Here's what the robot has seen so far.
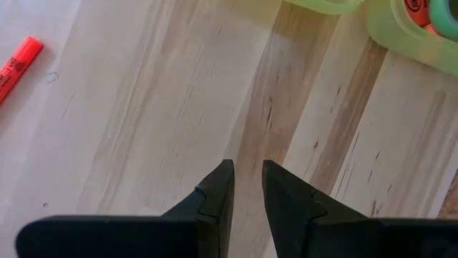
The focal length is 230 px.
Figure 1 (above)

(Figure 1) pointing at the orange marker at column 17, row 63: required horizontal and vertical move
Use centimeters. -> 15.7 left / 4.5 up
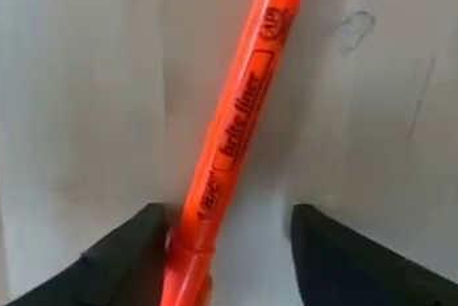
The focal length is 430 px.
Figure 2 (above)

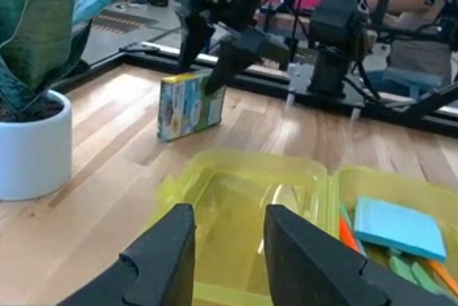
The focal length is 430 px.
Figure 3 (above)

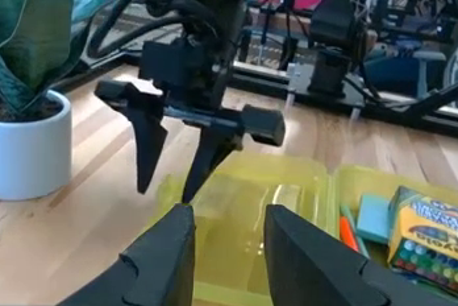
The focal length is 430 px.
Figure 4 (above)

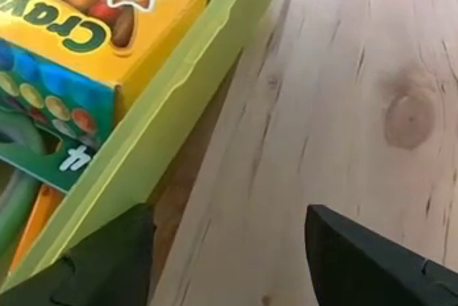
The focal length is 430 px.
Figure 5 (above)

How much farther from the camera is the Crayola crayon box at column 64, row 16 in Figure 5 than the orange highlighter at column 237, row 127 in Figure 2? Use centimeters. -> 2.5
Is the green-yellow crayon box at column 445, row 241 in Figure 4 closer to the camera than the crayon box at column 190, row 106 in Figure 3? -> Yes
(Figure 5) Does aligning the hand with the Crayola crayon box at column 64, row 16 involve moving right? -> No
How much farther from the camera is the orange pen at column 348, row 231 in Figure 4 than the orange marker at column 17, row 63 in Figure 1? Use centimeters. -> 22.1
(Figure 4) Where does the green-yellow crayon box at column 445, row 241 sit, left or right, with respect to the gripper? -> right
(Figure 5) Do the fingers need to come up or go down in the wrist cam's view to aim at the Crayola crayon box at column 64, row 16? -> up
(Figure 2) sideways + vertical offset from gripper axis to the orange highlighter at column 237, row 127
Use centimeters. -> 0.2 left / 2.9 up
